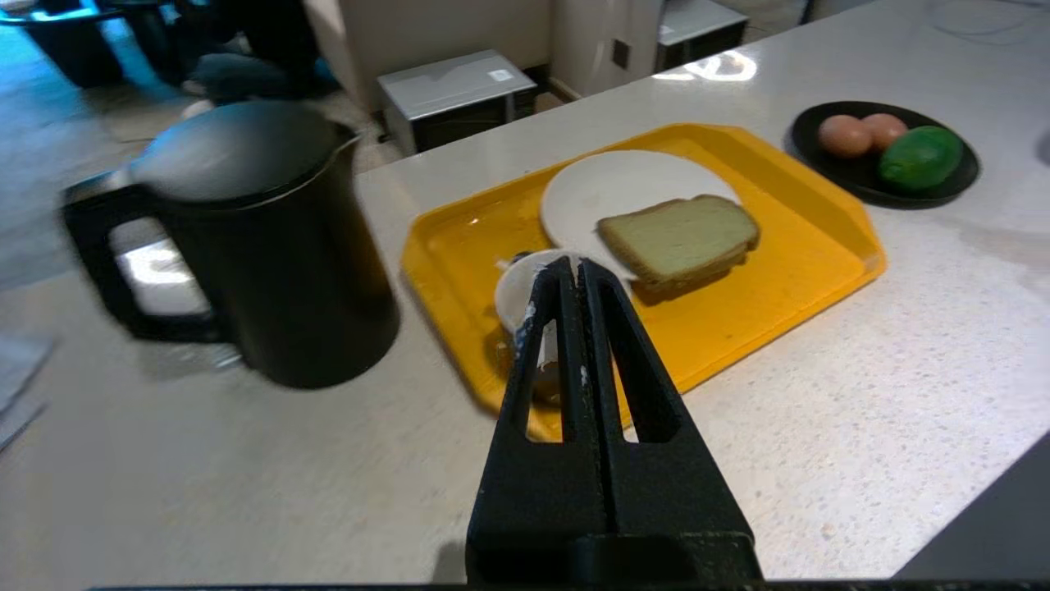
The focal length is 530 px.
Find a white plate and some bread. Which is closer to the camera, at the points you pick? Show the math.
White plate: at (621, 181), depth ≈ 55.8 cm
Bread: at (679, 240), depth ≈ 47.5 cm
Compare the depths: 47.5 < 55.8
Answer: bread
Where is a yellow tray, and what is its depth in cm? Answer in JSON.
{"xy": [818, 257], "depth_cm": 50.8}
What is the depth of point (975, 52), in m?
0.796
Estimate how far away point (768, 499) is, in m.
0.355
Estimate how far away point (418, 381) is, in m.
0.420
